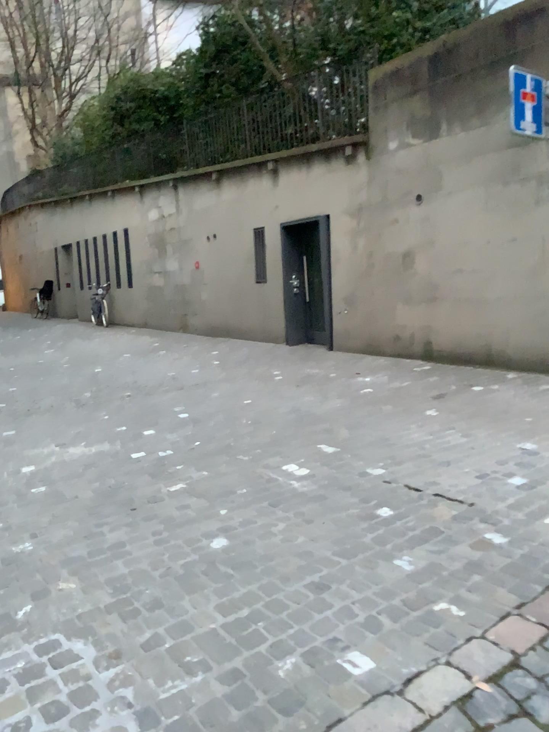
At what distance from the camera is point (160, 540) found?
2953mm

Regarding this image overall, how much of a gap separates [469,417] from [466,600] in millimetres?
2432

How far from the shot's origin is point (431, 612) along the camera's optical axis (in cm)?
219

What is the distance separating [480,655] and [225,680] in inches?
32.2

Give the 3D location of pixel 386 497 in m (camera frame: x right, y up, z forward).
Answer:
(0.60, -0.74, 3.21)

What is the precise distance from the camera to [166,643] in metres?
2.12

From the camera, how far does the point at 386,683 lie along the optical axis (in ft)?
6.04

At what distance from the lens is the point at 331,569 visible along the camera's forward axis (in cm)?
254

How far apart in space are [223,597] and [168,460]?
1920 mm

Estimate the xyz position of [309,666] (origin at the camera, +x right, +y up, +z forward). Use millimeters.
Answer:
(114, -991, 1942)

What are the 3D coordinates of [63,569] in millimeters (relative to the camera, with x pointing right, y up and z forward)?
(-961, -964, 2758)

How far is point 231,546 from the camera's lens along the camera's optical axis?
2.82 metres

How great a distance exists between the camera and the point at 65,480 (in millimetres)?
4000

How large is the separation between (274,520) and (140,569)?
721mm

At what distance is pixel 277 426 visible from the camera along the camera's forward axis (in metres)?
4.78

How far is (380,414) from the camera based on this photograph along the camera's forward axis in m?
4.81

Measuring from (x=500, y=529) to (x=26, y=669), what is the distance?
6.63ft
